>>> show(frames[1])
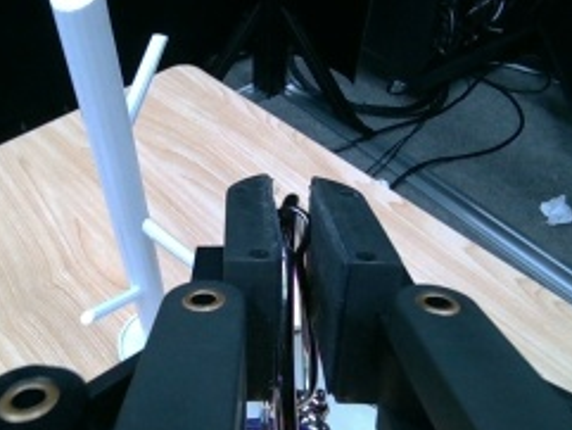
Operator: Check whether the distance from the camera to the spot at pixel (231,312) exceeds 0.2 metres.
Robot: nope
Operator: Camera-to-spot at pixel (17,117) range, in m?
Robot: 1.03 metres
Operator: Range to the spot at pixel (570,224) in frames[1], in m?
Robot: 1.34 metres
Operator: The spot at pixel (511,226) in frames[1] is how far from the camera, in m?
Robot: 1.33 metres
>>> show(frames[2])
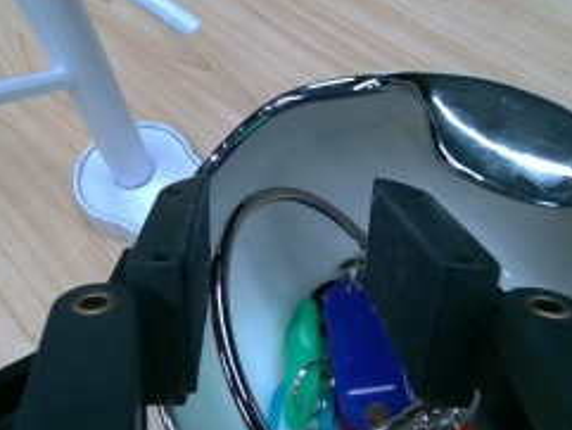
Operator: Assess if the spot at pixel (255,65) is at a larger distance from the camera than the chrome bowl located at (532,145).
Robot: yep
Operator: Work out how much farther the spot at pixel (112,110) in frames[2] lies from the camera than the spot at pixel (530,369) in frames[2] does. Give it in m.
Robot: 0.13 metres
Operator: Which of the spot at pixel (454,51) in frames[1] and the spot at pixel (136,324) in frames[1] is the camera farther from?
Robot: the spot at pixel (454,51) in frames[1]
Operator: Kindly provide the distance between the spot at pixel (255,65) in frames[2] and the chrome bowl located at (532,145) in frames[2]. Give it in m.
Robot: 0.21 metres
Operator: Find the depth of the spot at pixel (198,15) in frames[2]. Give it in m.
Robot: 0.31 metres
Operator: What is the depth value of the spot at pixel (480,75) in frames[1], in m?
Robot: 1.78 metres
